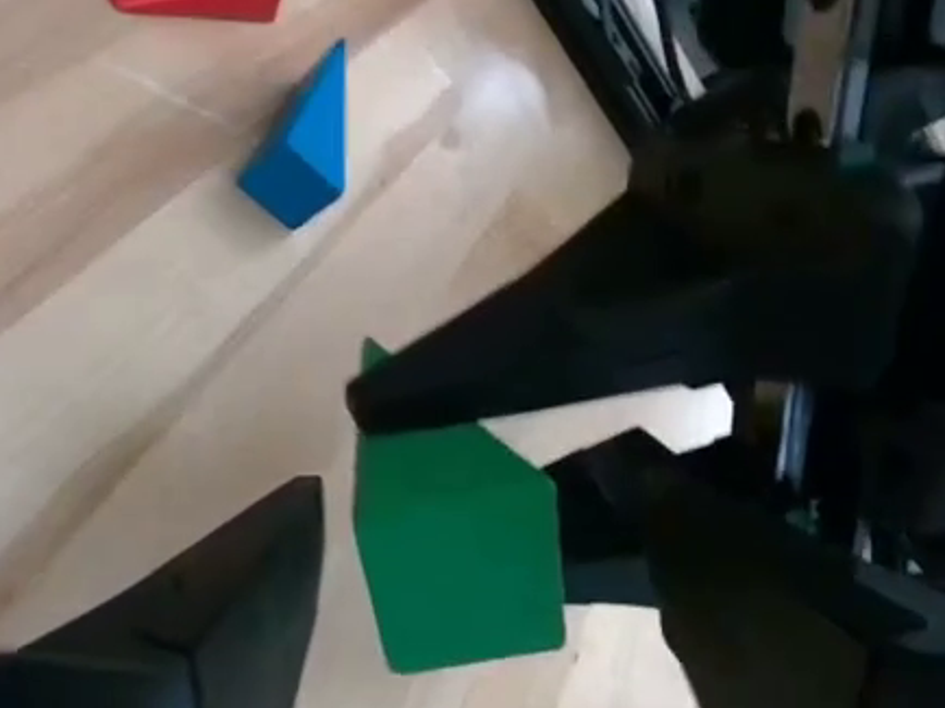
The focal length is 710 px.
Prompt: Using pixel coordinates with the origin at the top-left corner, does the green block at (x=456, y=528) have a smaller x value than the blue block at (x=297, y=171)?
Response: no

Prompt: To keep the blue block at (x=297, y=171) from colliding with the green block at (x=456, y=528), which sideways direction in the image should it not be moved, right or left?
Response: right

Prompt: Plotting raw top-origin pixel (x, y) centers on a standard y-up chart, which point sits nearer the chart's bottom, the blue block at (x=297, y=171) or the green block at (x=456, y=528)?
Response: the blue block

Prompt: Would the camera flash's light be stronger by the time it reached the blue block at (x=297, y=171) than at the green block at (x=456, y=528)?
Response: no

